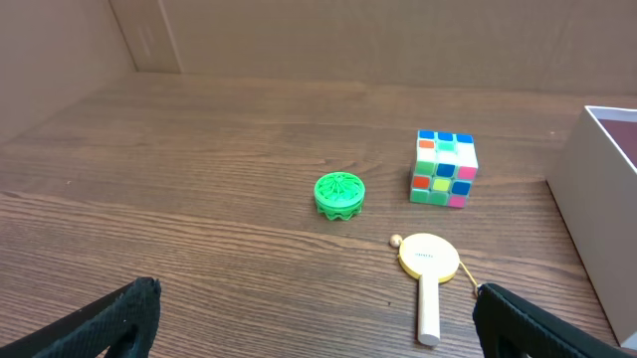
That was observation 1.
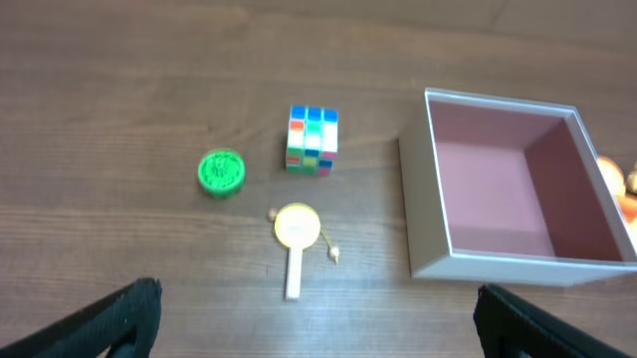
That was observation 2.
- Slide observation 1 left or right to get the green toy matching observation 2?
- Left
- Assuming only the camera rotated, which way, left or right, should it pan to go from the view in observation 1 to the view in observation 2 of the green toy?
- Right
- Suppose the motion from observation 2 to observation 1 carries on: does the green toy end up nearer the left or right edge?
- Right
